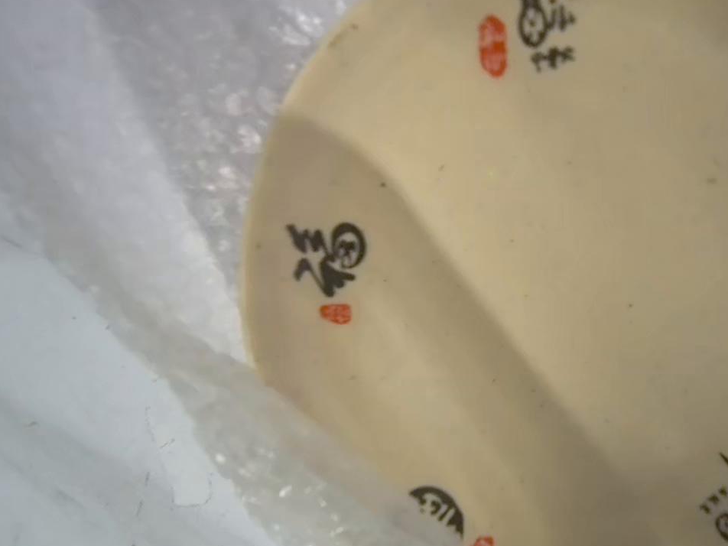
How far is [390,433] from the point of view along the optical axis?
5.26 inches

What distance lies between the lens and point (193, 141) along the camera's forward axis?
16.3 cm

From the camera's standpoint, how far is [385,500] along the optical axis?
135 millimetres

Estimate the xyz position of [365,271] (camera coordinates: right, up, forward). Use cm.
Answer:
(0.1, 0.0, 13.3)

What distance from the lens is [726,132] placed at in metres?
0.102

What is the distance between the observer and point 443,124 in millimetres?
124

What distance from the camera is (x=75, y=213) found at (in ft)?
0.588

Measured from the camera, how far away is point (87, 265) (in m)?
0.179

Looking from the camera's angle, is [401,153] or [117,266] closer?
[401,153]

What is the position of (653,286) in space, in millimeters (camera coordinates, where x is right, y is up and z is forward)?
(67, -3, 109)

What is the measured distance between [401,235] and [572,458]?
0.067 meters

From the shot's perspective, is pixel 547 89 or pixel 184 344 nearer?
pixel 547 89

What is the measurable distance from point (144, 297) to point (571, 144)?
0.429ft

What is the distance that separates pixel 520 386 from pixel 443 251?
0.120 ft

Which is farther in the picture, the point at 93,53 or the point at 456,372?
the point at 93,53

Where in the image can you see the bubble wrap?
[312, 497]

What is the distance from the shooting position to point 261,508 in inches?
6.21

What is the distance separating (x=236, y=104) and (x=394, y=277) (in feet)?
0.218
